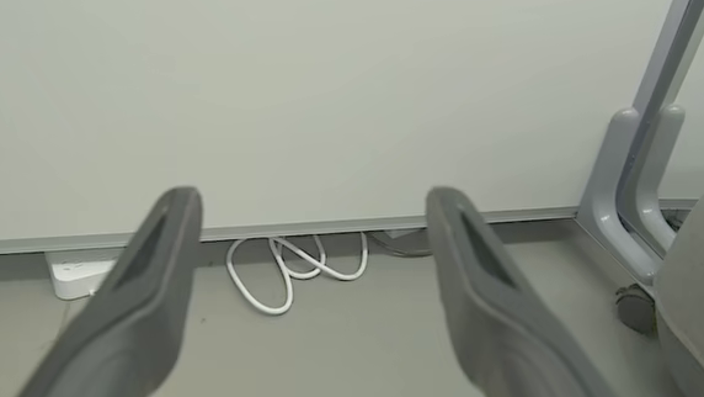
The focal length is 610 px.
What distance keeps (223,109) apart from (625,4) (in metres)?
0.49

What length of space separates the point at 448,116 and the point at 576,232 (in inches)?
14.49

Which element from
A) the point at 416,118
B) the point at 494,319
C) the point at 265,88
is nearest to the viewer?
the point at 494,319

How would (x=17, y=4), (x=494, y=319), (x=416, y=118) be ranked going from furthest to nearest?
(x=416, y=118) → (x=17, y=4) → (x=494, y=319)

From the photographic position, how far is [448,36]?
682mm

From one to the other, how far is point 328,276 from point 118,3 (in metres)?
0.44

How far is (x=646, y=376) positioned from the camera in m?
0.75

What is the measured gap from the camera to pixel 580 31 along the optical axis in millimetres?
719

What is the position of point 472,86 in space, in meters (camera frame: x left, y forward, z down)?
(-0.144, 0.728, -0.136)

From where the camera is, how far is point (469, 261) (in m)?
0.09

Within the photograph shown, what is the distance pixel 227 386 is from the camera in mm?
666

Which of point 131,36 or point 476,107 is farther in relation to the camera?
point 476,107

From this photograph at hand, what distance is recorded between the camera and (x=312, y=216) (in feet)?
2.58

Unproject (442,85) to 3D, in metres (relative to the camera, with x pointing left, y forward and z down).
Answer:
(-0.107, 0.718, -0.136)

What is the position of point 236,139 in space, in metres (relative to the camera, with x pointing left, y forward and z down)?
(0.135, 0.694, -0.069)

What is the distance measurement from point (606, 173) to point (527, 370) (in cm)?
86.2

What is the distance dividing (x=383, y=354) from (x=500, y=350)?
67.5cm

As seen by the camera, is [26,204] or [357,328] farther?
[357,328]

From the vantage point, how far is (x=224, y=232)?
76.6cm

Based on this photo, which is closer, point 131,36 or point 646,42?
point 131,36

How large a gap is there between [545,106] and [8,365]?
70.3 centimetres

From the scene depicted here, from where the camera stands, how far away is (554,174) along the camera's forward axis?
0.84 meters

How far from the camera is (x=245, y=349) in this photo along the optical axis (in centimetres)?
71.0
